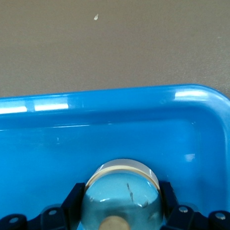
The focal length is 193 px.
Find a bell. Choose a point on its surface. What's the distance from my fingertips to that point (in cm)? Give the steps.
Where the fingertips would meet: pixel (123, 190), depth ≈ 16.4 cm
Bell: pixel (122, 199), depth ≈ 12.0 cm
Forward = object depth - fingertip depth = 12.0 - 16.4 = -4.4 cm
Right of the fingertips ≈ 0.3 cm
Down from the fingertips ≈ -1.0 cm
Straight-line distance = √(forward² + right² + down²) = √((-4.4)² + 0.3² + (-1.0)²) = 4.5 cm
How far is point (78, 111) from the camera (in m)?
0.128
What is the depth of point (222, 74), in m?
0.150
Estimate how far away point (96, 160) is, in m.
0.158
